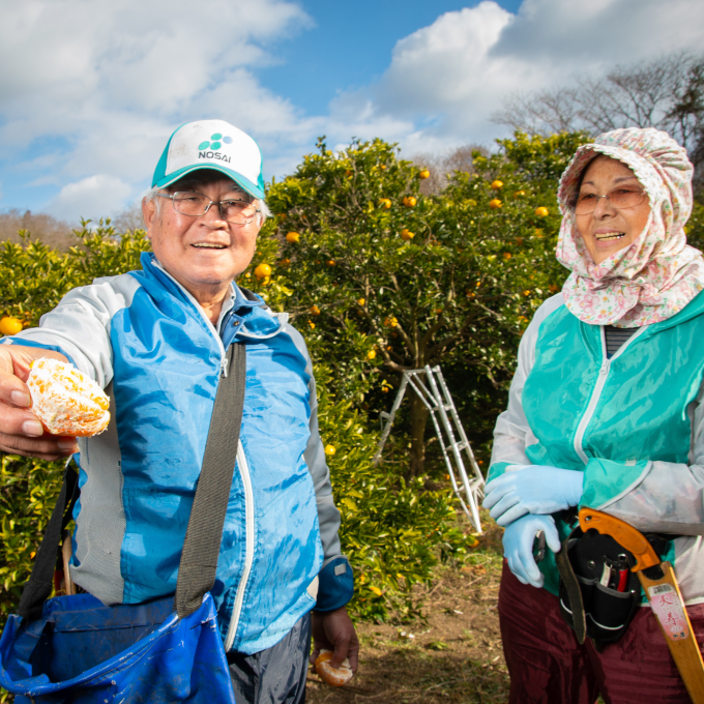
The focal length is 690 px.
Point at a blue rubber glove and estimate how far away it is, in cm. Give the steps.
Position in the image: (532, 492)
Edge pixels: (484, 502), (583, 481)
Span in the image = √((583 − 484)² + (502 − 481)²) = 101 px
Physical span ≈ 18.2 cm
Distance from the camera = focal length × physical span / span in the image = 690 × 18.2 / 101 = 124.3 cm
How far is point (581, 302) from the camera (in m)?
1.286
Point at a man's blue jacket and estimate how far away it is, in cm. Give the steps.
Position in the image: (171, 452)
Edge pixels: (112, 279), (283, 636)
Span in the image = √((283 − 112)² + (636 − 279)²) = 396 px
Physical span ≈ 63.5 cm
Distance from the camera = focal length × physical span / span in the image = 690 × 63.5 / 396 = 110.6 cm
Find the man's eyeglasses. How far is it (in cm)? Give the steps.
Position in the image: (204, 204)
Edge pixels: (157, 194), (259, 211)
Span in the image = √((259 − 157)² + (211 − 194)²) = 103 px
Physical span ≈ 18.8 cm
Distance from the camera = focal length × physical span / span in the image = 690 × 18.8 / 103 = 125.9 cm
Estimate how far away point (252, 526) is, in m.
1.118
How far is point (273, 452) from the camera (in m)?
1.187
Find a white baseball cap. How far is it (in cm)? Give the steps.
Position in the image: (211, 155)
Edge pixels: (164, 150), (261, 159)
Span in the image = √((261 − 164)² + (159 − 150)²) = 97 px
Physical span ≈ 17.6 cm
Distance from the camera = focal length × physical span / span in the image = 690 × 17.6 / 97 = 125.2 cm
